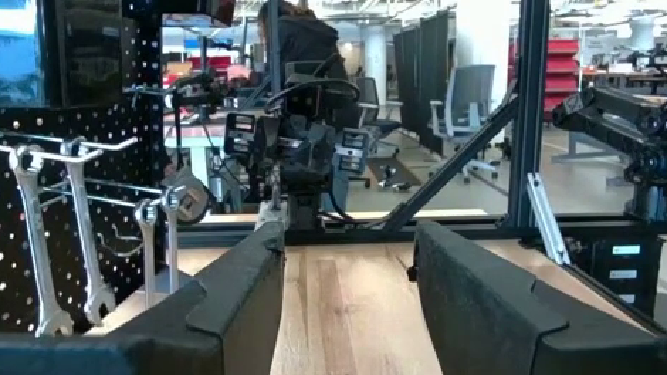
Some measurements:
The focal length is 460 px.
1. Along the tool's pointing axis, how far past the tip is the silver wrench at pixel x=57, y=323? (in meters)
around 0.161m
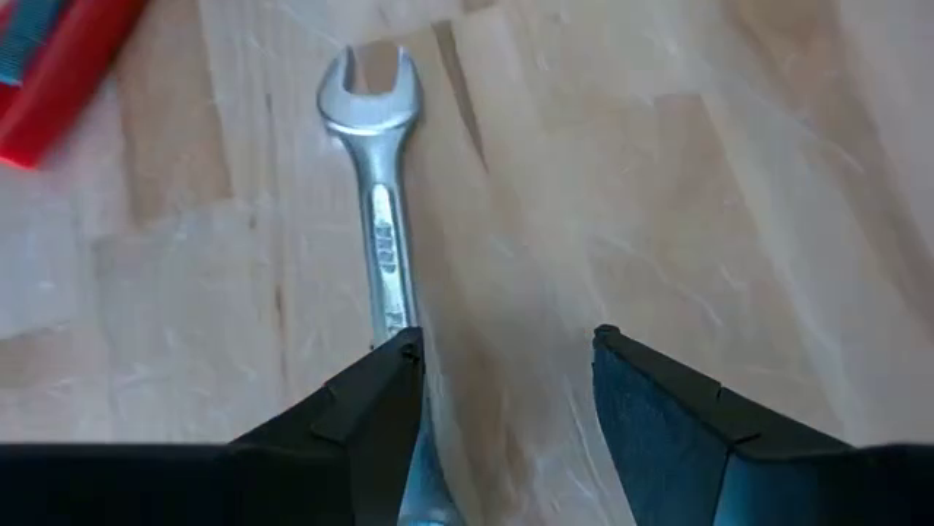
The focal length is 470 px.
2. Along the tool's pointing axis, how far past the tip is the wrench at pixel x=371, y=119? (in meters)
around 0.040m
